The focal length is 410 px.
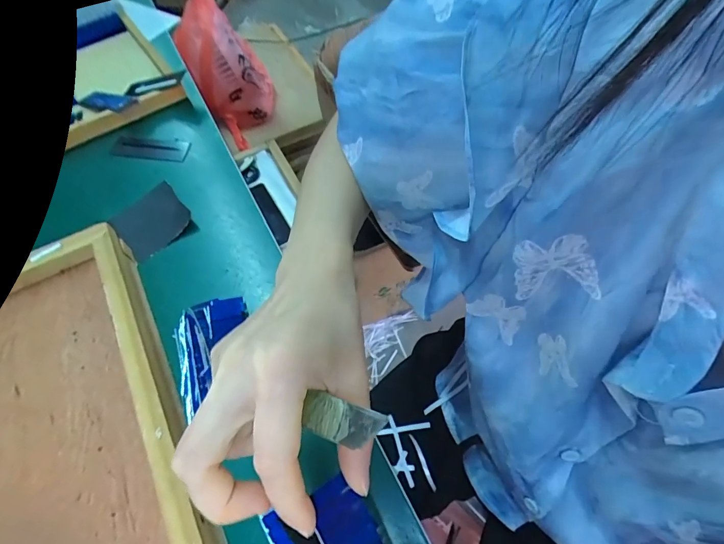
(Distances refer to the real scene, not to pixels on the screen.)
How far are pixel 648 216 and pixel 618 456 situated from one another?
166 millimetres

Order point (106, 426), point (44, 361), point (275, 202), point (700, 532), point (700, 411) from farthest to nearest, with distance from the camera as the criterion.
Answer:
point (275, 202), point (44, 361), point (106, 426), point (700, 532), point (700, 411)

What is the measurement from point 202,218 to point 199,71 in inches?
23.28

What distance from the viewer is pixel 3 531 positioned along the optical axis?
0.26 m

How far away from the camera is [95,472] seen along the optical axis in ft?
0.89

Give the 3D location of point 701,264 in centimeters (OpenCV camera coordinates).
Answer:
(15.2, -0.4, 18.1)

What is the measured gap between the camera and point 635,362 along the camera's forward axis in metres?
0.22

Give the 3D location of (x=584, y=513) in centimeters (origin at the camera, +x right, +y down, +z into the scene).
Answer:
(17.6, 19.1, 32.1)

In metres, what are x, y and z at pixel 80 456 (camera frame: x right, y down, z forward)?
(-0.191, 0.125, 0.276)

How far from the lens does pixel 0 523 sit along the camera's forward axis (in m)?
0.26

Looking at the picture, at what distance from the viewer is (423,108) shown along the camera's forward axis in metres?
0.21

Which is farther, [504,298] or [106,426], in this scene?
[106,426]

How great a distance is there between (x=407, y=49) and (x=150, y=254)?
0.31 metres

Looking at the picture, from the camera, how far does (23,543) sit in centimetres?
25.2

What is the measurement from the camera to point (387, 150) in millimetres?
242

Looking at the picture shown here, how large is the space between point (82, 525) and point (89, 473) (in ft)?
0.10

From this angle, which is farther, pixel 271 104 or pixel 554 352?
pixel 271 104

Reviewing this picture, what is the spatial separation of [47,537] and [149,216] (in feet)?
0.88

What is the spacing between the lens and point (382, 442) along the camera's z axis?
0.46 m

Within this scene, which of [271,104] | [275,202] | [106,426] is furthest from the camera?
[271,104]

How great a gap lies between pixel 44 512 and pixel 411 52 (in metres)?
0.35

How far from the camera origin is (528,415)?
0.927 ft

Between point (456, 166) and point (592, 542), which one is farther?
point (592, 542)
